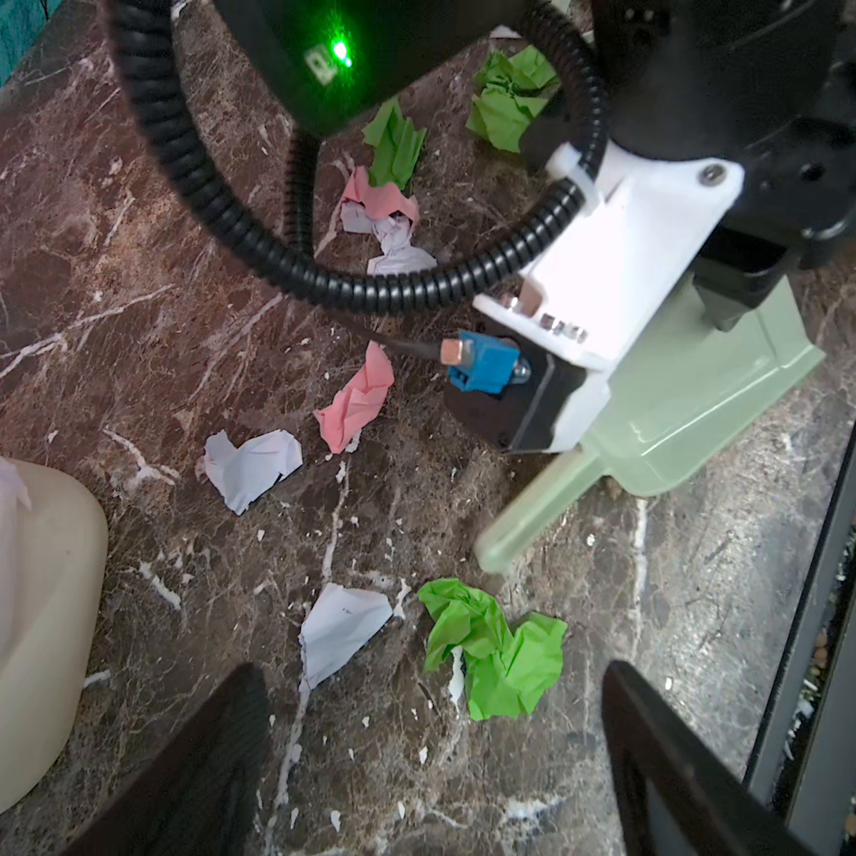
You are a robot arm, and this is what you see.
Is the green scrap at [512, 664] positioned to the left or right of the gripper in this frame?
Right.
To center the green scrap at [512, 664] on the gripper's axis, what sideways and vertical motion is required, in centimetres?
4.3 cm right; 12.3 cm down.
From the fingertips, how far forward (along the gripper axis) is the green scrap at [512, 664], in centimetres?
Approx. 9.9 cm.
